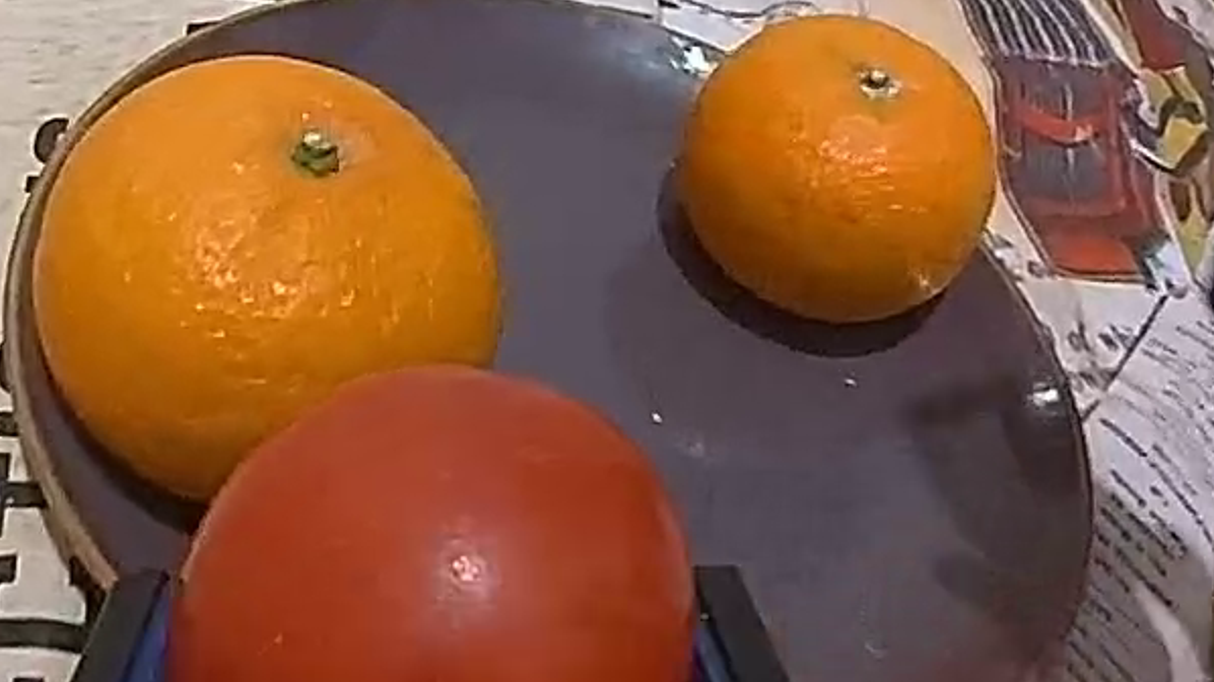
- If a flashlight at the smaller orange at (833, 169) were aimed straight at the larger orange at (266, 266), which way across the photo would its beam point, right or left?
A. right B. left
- B. left
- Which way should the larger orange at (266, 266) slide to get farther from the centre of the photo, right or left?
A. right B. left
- B. left
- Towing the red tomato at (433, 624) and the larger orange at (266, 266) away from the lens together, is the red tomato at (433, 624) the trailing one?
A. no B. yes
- B. yes
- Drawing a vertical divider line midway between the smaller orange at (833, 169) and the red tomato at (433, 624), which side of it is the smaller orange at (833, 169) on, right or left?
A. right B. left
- A. right
